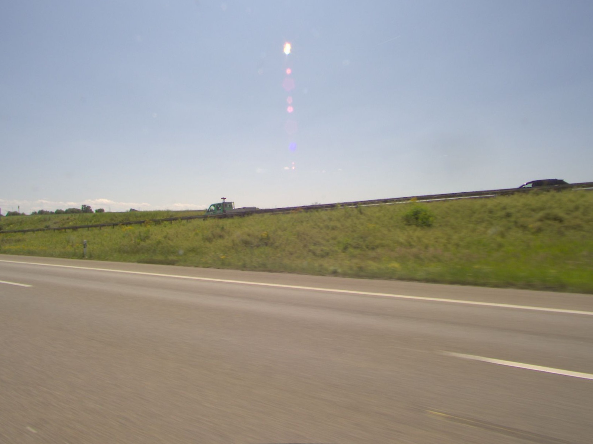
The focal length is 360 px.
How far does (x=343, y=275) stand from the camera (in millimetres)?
13083

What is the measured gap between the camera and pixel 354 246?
777 inches

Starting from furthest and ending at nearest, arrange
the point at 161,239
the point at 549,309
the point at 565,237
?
the point at 161,239 → the point at 565,237 → the point at 549,309

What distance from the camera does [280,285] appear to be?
34.9 ft

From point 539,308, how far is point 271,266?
9.87m

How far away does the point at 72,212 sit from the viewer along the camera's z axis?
216 ft

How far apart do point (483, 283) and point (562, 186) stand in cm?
1489

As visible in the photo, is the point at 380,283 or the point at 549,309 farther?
the point at 380,283

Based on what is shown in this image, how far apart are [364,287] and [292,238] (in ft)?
41.8

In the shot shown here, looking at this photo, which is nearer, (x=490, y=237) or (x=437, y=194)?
(x=490, y=237)

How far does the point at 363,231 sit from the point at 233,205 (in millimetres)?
19599

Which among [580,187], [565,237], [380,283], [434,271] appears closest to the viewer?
[380,283]

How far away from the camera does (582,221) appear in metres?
17.1

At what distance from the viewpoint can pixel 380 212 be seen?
23989mm

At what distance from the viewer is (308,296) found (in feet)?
28.6

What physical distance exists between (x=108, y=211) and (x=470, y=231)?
60.0m

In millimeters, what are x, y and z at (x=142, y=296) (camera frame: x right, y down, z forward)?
(-3612, 1694, 8468)

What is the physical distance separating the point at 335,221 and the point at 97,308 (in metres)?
18.2

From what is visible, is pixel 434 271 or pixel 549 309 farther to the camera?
pixel 434 271

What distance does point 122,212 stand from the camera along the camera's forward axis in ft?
198

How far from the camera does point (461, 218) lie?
20293mm

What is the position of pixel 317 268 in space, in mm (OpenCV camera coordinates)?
(816, 1770, 14324)

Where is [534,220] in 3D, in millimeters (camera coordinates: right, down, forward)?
(11773, -50, 18095)
